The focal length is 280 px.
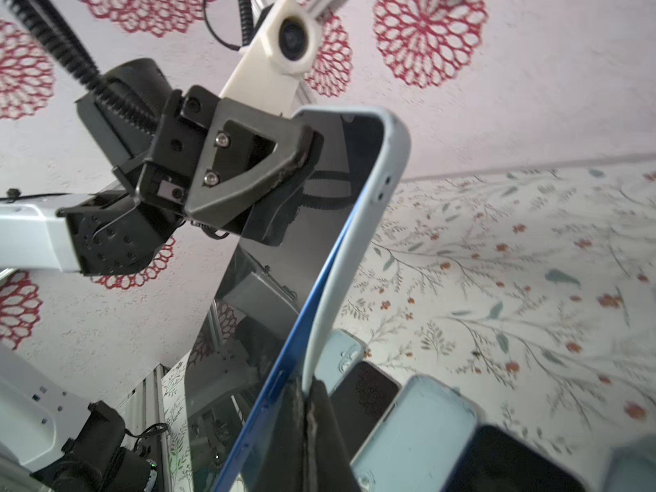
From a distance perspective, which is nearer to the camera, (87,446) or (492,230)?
(87,446)

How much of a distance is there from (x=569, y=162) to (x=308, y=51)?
0.488m

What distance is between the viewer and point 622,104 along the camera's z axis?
420 mm

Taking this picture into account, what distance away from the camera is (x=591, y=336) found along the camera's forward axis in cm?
28.0

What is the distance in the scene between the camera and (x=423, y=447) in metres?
0.275

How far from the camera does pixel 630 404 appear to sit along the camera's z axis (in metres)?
0.235

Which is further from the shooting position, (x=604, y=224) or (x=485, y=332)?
(x=604, y=224)

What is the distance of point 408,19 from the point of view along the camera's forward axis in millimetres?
527

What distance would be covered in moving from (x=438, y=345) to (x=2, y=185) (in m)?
0.803

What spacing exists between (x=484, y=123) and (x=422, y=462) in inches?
21.30

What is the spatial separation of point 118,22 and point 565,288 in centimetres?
89.7

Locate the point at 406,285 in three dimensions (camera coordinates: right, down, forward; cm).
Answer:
(12.2, 5.8, 44.7)

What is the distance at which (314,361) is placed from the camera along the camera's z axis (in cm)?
8.8

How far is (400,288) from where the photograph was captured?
44.8 cm

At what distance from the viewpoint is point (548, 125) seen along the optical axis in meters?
0.489

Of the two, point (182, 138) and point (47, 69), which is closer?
point (182, 138)

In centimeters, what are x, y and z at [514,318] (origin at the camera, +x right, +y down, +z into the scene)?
(20.7, 7.5, 32.7)
